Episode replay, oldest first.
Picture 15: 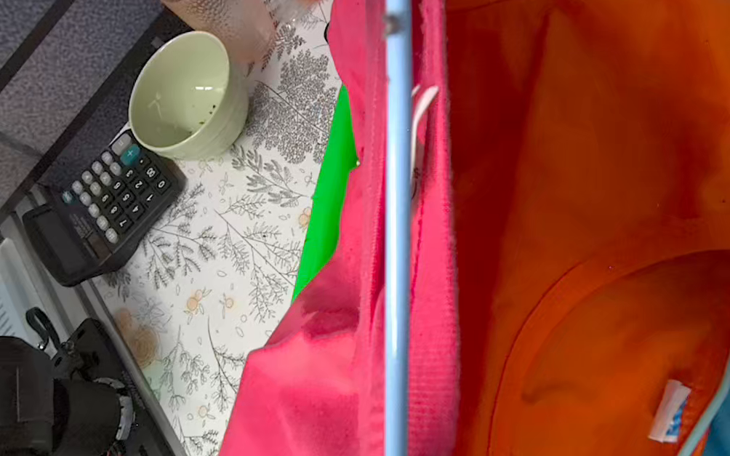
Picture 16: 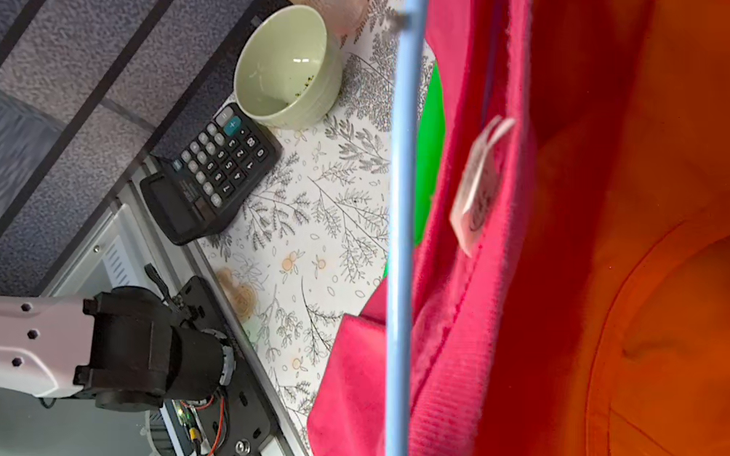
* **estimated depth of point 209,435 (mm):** 463
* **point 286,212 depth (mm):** 511
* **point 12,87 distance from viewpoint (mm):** 548
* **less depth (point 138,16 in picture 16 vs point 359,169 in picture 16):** point 359,169 in picture 16
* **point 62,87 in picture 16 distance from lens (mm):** 574
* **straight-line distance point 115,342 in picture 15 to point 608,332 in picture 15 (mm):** 448
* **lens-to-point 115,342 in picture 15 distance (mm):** 486
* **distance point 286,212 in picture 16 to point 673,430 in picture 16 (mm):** 385
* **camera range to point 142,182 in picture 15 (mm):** 514
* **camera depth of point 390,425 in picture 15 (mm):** 76
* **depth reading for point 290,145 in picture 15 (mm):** 475
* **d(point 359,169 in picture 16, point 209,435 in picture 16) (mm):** 277
